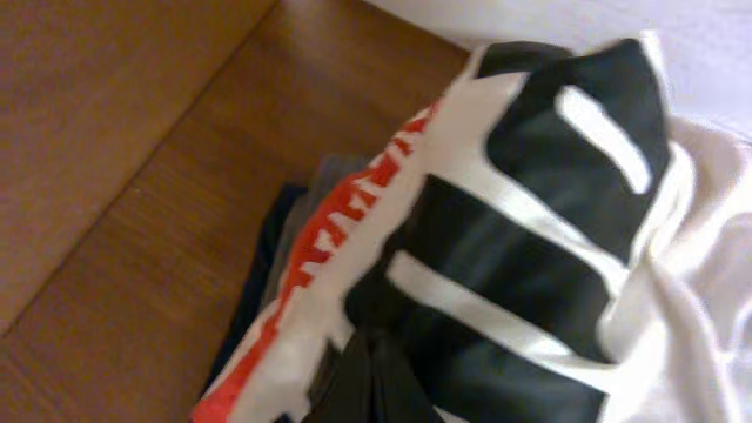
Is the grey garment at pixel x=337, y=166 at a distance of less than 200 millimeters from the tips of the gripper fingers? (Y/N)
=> Y
